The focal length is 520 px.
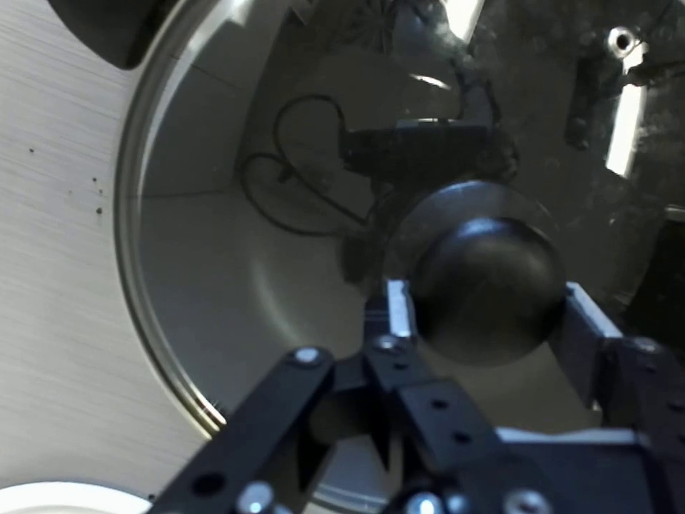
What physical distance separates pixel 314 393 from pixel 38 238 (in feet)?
0.884

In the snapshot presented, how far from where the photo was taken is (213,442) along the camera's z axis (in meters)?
0.096

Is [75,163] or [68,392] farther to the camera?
[68,392]

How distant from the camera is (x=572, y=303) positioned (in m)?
0.148

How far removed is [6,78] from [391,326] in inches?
10.85

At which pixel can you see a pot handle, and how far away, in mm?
[116, 28], 282 mm

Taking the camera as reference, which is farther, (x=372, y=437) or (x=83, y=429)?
(x=83, y=429)

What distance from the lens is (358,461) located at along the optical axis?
21.3 centimetres

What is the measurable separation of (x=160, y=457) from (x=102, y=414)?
0.045 meters

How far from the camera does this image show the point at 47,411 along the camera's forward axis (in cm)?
33.8

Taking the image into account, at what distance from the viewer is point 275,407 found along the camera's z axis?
104 mm

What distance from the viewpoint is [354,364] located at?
12.6 cm

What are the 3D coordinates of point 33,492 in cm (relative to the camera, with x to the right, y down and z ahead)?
(-18.6, 14.3, 33.3)

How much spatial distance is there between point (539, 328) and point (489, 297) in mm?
19

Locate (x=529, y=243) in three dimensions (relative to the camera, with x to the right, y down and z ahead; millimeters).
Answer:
(56, -4, 152)

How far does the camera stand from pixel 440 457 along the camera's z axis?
84mm

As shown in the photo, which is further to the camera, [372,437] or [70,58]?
[70,58]

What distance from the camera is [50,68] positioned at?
29.5cm
